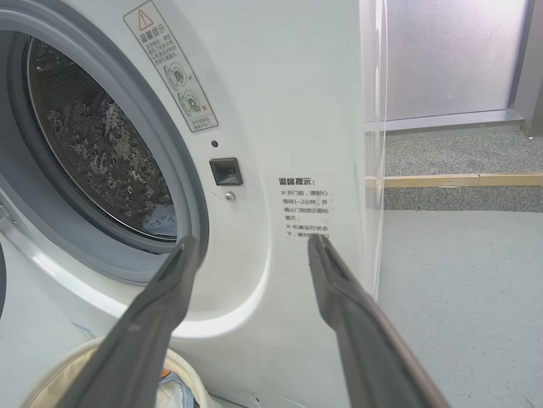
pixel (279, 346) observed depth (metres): 0.276
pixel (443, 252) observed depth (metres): 0.656
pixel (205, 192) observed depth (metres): 0.218
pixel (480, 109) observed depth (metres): 0.878
